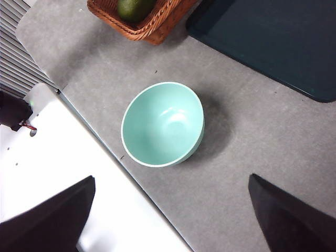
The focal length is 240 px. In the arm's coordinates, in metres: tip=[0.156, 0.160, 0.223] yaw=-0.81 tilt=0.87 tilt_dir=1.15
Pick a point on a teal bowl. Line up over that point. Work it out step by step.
Teal bowl: pixel (163, 124)
Where the gripper would land: (239, 211)
Offset right in the image ≈ -0.100 m
Offset up in the image ≈ 0.128 m
Image right, in the arm's axes = (cos(yaw), sin(yaw)) = (cos(-0.81), sin(-0.81)) = (0.689, -0.724)
Image up, in the arm's axes = (-sin(yaw), cos(yaw)) = (0.724, 0.689)
Move = offset right × image right + offset up × image up = -0.100 × (0.689, -0.724) + 0.128 × (0.724, 0.689) = (0.024, 0.161) m
Target = tip + move = (0.156, 0.160) + (0.024, 0.161) = (0.180, 0.321) m
Length of the move = √(0.024² + 0.161²) = 0.163 m
Already lined up (within 0.02 m)? 0.163 ≥ 0.02, so no
